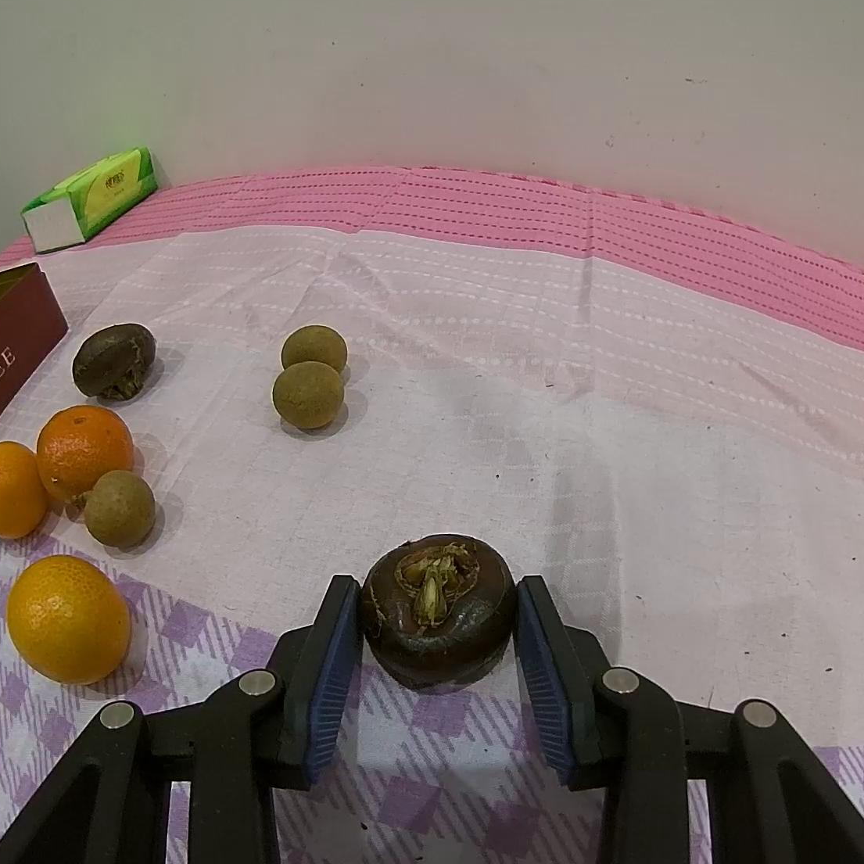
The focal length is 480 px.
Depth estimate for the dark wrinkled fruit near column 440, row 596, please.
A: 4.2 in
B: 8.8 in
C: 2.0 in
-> A
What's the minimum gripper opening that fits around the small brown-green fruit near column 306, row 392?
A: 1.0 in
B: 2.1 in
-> A
